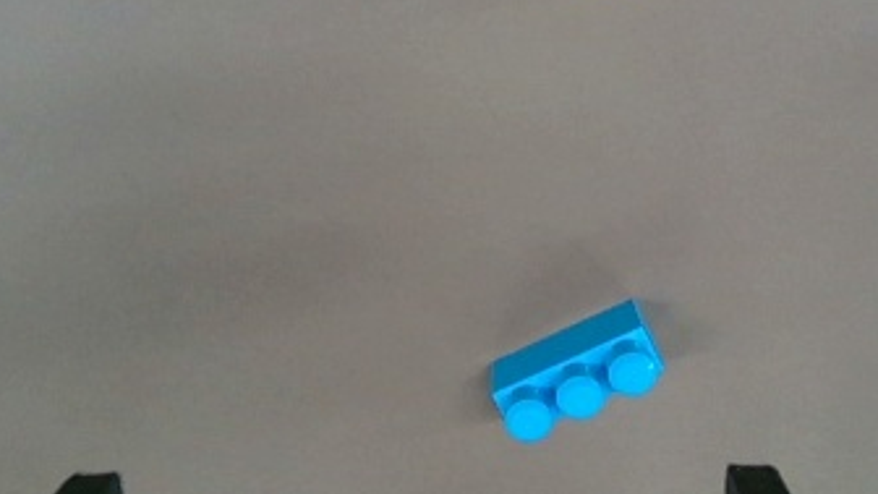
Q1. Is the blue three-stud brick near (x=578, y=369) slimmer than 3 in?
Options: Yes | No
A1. Yes

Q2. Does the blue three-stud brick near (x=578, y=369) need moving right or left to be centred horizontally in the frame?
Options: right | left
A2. left

